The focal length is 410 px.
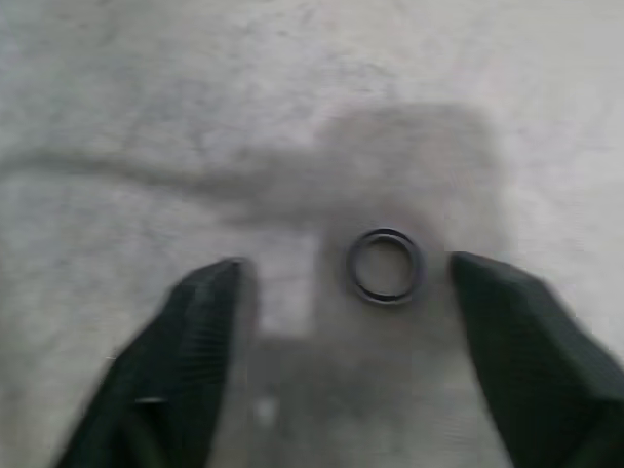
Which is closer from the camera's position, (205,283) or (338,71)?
(205,283)

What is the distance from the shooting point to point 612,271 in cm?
11.3

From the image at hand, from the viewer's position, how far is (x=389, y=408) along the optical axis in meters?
0.100

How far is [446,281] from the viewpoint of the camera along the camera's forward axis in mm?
110

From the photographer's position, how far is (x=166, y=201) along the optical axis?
0.123 meters

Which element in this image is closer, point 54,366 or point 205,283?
point 205,283

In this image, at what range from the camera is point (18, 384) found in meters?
0.104

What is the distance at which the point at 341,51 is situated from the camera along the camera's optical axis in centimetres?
14.2

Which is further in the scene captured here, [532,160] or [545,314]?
[532,160]

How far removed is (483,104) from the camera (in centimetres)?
13.3

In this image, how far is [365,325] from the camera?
107mm

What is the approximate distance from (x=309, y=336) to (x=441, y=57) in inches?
4.13

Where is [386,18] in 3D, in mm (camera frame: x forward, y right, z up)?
(147, 27, 78)

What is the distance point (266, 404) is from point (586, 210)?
10.7 cm

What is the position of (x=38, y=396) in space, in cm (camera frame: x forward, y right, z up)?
(10.3, -7.1, -4.2)

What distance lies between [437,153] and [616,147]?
5.6cm

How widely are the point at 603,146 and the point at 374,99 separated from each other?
0.242ft

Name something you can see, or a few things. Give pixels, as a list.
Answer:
- small metal ring (385, 266)
